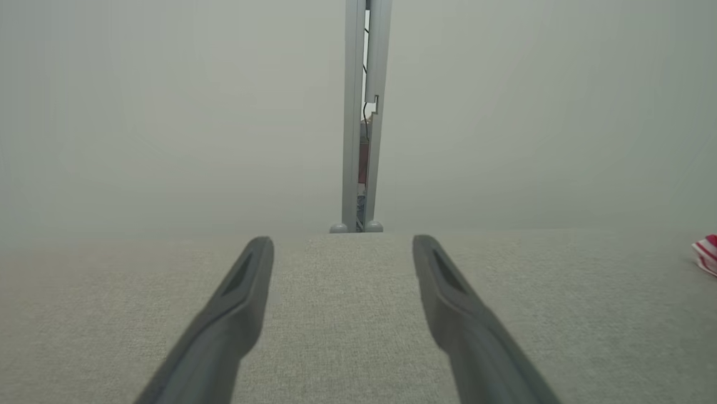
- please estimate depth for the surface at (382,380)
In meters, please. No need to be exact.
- The camera is 0.23 m from the surface at (382,380).
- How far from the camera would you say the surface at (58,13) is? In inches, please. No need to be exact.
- Maybe 20 in.
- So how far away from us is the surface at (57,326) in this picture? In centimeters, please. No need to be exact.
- The camera is 26 cm from the surface at (57,326).
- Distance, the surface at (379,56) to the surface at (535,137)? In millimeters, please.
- It's about 347 mm.
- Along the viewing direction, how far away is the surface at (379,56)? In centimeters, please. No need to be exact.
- I'd say 62 cm.
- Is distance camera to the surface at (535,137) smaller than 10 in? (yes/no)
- no
